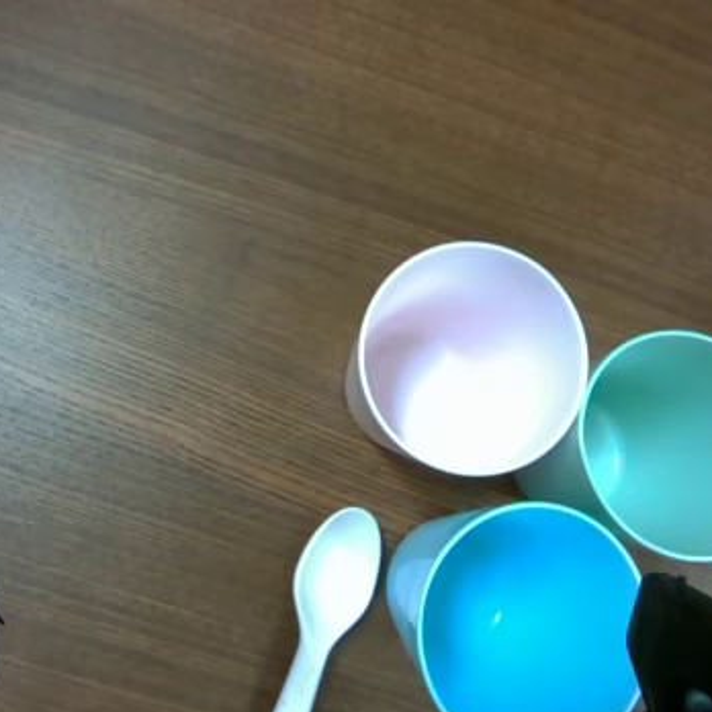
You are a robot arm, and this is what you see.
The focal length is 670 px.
Viewed from the camera, which direction does the green cup located at column 672, row 461 move if it trades places with the pink cup located at column 467, row 369: right or left?
A. left
B. right
A.

Which direction, left or right, must x grow across the image so that the pink cup located at column 467, row 369 gets a smaller x than the green cup located at column 672, row 461?
A. left
B. right
B.

